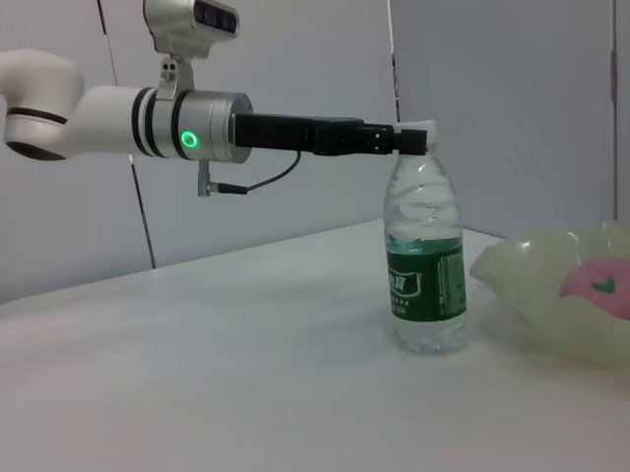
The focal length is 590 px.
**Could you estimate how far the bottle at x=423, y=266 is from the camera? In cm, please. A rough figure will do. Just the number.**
43

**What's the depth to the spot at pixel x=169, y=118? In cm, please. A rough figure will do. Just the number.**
46

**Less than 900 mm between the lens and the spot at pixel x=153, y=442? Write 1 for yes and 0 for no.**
1

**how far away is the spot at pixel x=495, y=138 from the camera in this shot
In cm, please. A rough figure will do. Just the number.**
72

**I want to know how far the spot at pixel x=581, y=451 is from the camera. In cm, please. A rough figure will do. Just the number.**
33

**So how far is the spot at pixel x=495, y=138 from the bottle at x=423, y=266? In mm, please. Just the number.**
345

